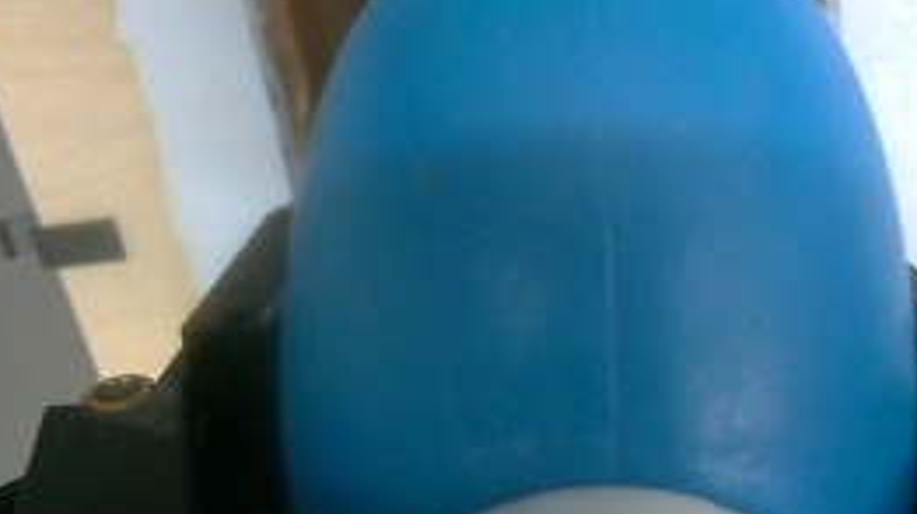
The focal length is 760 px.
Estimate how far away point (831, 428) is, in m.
0.063
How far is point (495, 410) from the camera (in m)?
0.061
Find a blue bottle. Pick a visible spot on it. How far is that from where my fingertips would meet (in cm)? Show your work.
Where the fingertips would meet: at (541, 274), depth ≈ 11.4 cm
Blue bottle: at (596, 298), depth ≈ 6.2 cm
Forward = object depth - fingertip depth = 6.2 - 11.4 = -5.2 cm
Right of the fingertips ≈ 0.0 cm
Down from the fingertips ≈ -0.1 cm
Total distance = √(forward² + right² + down²) = √((-5.2)² + 0.0² + (-0.1)²) = 5.2 cm
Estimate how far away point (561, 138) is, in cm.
6.5
